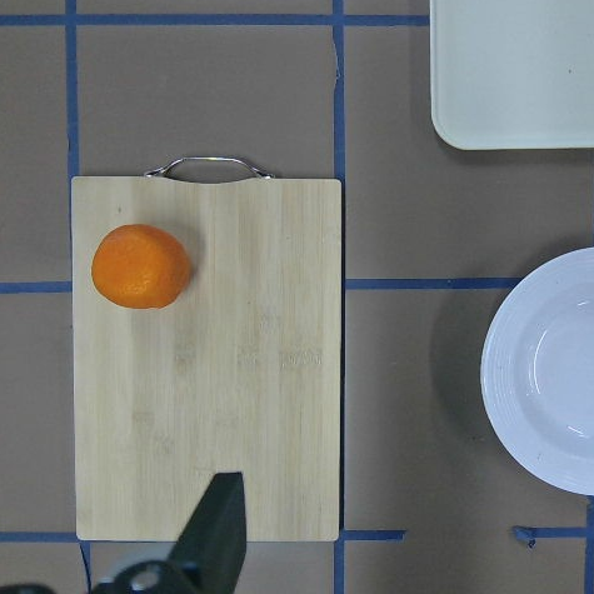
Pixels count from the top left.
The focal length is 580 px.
<question>Looking at the picture, what's the actual width of the orange seen at (141, 265)?
[a] 7 centimeters
[b] 18 centimeters
[c] 12 centimeters
[d] 5 centimeters</question>
<answer>[a]</answer>
